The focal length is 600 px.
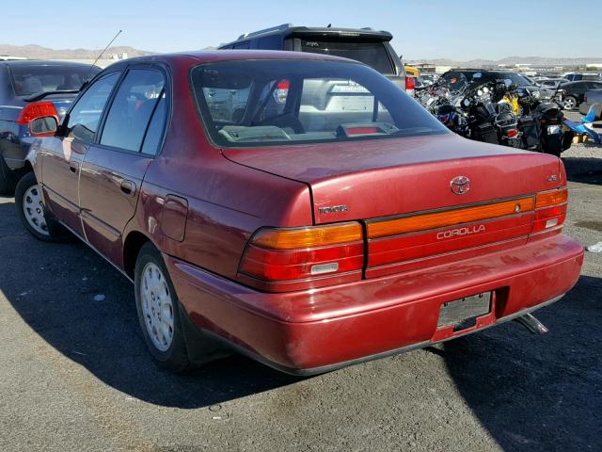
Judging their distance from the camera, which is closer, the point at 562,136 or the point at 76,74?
the point at 76,74

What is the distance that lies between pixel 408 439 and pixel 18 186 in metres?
4.79

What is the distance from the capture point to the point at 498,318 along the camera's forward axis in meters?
2.87

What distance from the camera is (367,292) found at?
2.47 m

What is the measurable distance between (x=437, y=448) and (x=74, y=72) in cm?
720

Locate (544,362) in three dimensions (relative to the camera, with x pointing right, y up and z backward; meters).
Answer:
(1.38, -0.77, -3.41)

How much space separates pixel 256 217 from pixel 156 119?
3.98 feet

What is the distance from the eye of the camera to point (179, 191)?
112 inches

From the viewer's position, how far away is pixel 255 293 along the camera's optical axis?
95.8 inches

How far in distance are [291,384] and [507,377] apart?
3.82 feet

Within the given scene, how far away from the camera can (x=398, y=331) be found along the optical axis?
8.21 ft

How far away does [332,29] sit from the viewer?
776 centimetres

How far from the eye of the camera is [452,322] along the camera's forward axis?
2.71 m

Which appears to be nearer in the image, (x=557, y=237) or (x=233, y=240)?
(x=233, y=240)

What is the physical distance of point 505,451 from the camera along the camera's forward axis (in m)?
2.61

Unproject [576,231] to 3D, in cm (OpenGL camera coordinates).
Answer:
(282, -5, -618)

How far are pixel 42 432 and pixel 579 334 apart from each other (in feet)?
10.2

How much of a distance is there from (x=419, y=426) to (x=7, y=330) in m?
2.74

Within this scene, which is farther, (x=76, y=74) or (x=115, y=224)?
(x=76, y=74)

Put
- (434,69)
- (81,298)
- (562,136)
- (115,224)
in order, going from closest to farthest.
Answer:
(115,224)
(81,298)
(562,136)
(434,69)

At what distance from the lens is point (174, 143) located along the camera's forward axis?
119 inches

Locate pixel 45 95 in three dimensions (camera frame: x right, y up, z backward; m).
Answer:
(-3.03, 1.55, -7.15)

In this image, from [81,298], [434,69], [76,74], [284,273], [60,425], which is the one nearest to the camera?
[284,273]
